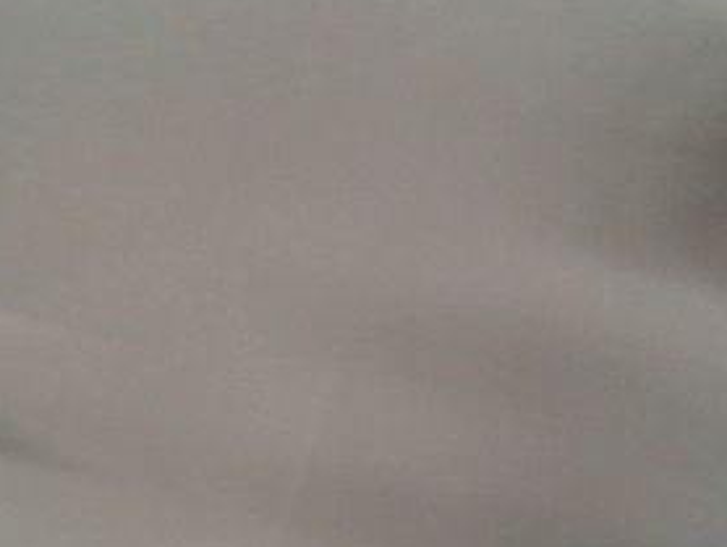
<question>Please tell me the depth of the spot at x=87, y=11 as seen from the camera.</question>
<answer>about 0.481 m</answer>
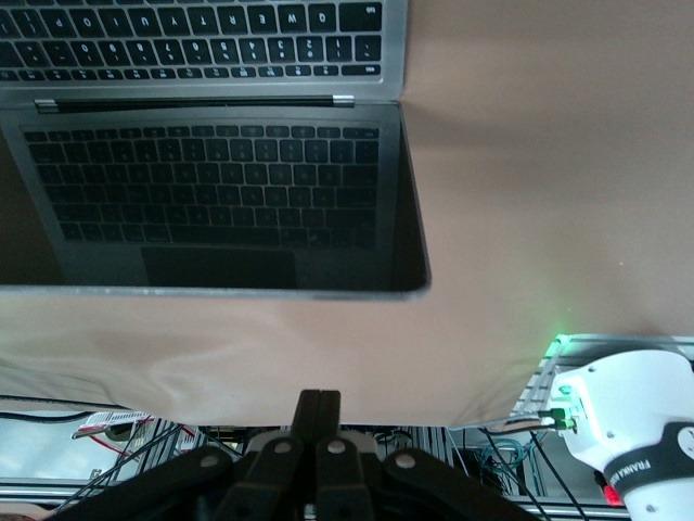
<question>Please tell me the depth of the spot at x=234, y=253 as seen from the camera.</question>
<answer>about 0.180 m</answer>
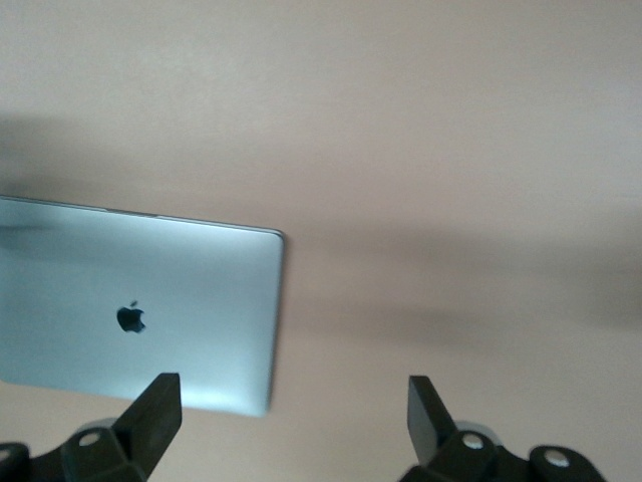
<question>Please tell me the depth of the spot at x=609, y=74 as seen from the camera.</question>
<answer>about 0.348 m</answer>
